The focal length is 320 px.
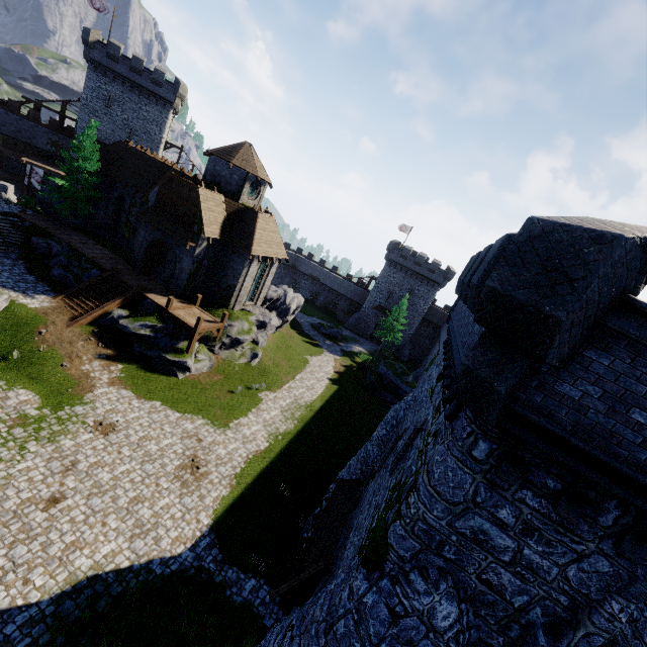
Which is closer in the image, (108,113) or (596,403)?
(596,403)

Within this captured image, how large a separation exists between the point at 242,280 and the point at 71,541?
20.8 metres

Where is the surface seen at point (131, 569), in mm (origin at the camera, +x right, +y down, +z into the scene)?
(-7671, 9857, 12953)

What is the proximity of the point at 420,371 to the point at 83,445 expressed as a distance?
4233cm

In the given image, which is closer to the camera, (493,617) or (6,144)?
(493,617)

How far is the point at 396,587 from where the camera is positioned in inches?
254

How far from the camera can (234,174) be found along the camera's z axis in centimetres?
2823

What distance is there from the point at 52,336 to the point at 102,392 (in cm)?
516

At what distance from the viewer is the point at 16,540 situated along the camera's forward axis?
475 inches

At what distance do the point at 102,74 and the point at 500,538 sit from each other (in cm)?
5902

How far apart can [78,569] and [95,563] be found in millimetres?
545

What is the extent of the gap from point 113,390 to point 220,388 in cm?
735

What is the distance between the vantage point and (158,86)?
4312 centimetres

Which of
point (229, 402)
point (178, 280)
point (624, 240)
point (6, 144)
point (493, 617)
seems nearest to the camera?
point (624, 240)

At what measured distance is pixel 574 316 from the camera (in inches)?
167

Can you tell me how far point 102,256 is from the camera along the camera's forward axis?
28109mm

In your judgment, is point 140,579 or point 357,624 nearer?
point 357,624

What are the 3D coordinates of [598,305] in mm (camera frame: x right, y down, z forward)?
(3682, -236, 4324)

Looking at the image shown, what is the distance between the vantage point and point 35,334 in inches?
800

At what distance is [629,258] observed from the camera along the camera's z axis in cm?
409

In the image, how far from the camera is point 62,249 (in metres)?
26.1

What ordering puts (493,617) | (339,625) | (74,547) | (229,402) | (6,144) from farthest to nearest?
(6,144), (229,402), (74,547), (339,625), (493,617)

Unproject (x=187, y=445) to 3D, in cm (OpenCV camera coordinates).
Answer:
(-814, 729, 1936)
